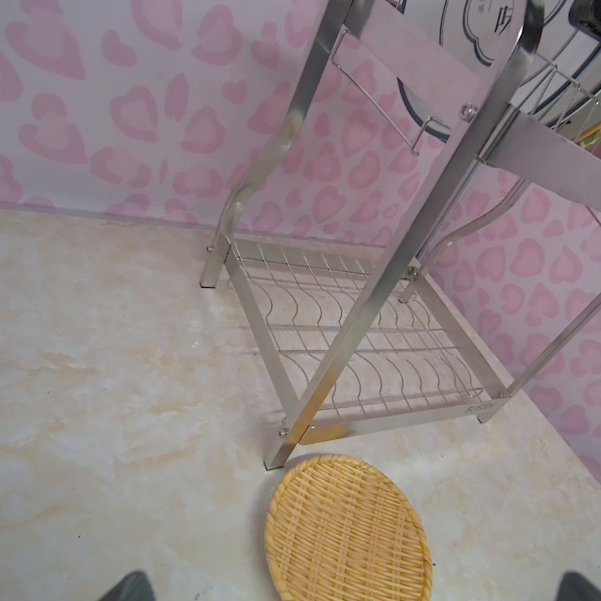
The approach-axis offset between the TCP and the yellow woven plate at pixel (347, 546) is 230 mm.
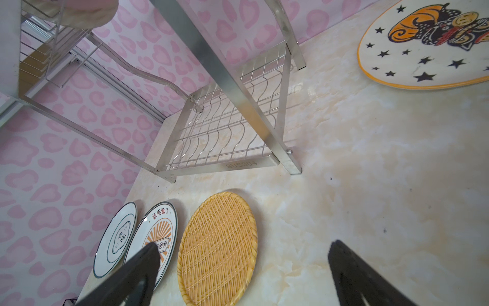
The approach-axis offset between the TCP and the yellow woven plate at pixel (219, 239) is 151 mm.
